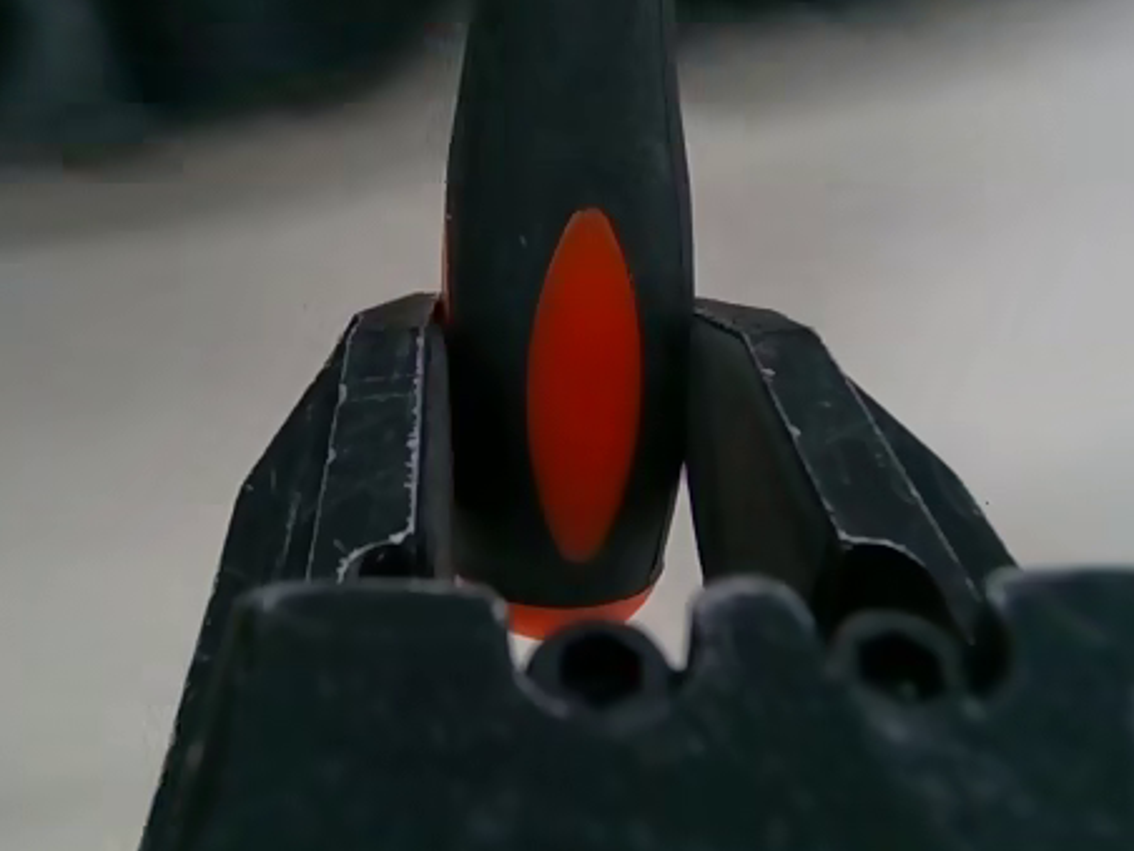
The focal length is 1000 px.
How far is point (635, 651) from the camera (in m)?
0.064
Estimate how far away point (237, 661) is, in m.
0.060
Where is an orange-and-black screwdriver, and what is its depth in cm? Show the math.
Location: (568, 254)
Edges: (450, 164), (685, 171)
Size in the image = sqrt((685 - 450)**2 + (171 - 164)**2) = 235 px
Actual size ~ 2.3 cm
Distance = focal length * actual size / size in the image = 1000 * 2.3 / 235 = 9.8 cm
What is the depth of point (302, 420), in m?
0.076
